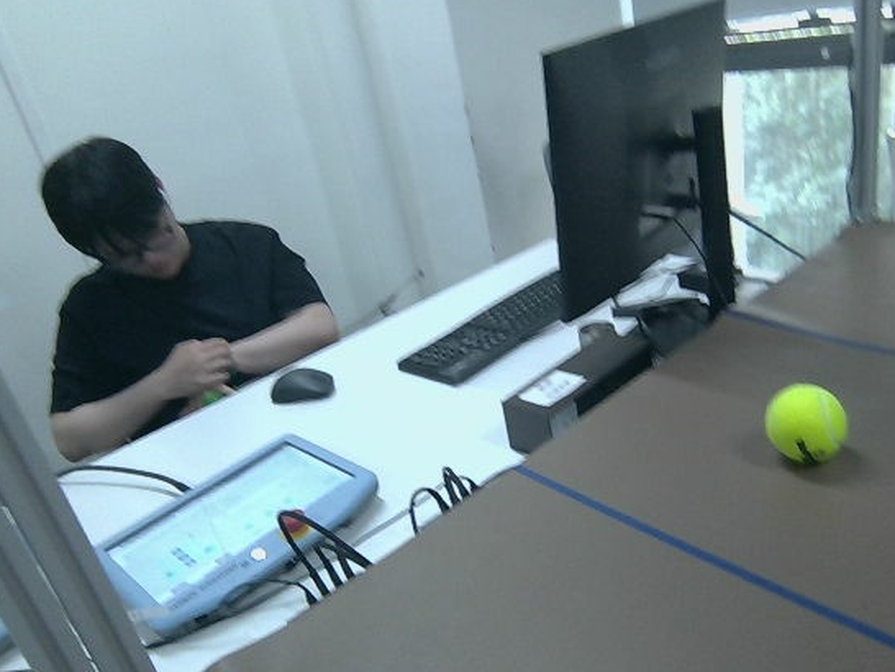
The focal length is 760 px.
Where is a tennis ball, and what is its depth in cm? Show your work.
Pixel: (805, 418)
Edges: (805, 384), (805, 463)
Apparent size = 463 - 384 = 79 px
Real size ≈ 7.1 cm
Distance = focal length · real size / apparent size = 760 · 7.1 / 79 = 68.3 cm
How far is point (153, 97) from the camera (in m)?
2.239
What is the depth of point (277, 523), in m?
0.882
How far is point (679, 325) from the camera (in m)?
1.121
